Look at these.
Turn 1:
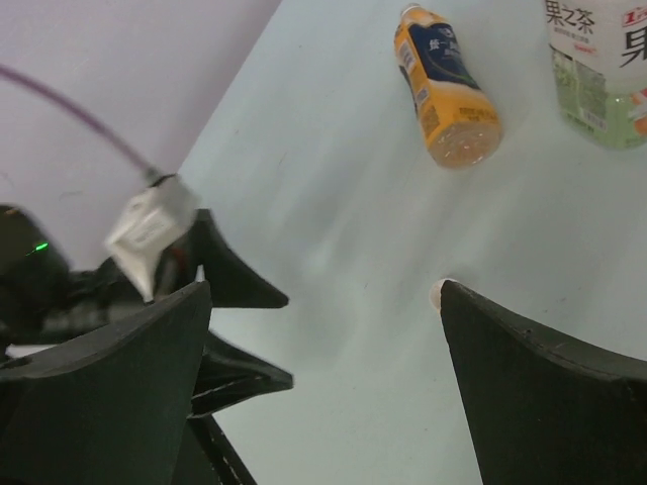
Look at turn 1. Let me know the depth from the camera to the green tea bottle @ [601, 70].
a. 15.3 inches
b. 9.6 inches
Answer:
b. 9.6 inches
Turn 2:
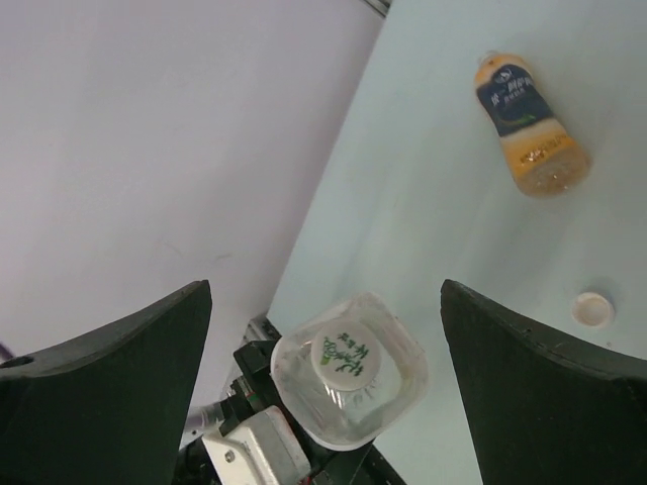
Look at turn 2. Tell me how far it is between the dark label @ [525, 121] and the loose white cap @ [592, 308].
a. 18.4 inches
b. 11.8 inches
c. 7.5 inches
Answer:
c. 7.5 inches
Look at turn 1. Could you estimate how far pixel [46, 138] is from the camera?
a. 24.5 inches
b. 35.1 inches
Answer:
a. 24.5 inches
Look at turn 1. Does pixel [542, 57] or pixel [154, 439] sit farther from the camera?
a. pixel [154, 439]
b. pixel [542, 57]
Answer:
b. pixel [542, 57]
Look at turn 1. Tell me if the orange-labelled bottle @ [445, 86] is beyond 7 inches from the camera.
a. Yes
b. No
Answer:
a. Yes
